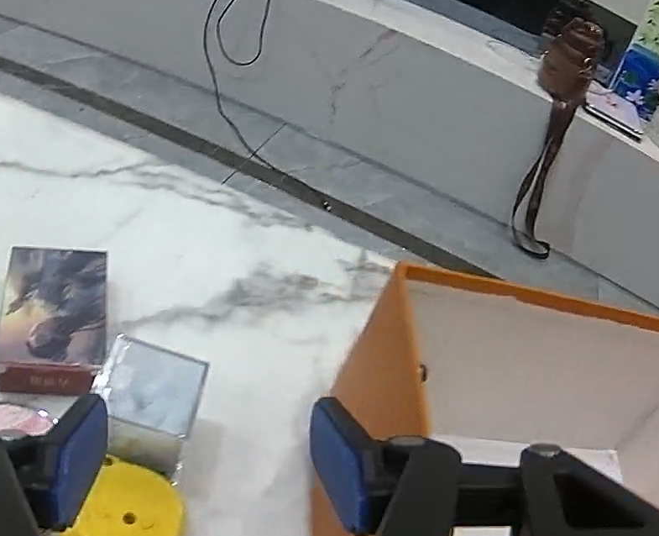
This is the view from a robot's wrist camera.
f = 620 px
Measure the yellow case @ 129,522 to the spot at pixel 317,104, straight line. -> 1.20 m
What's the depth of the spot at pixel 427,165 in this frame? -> 1.34 m
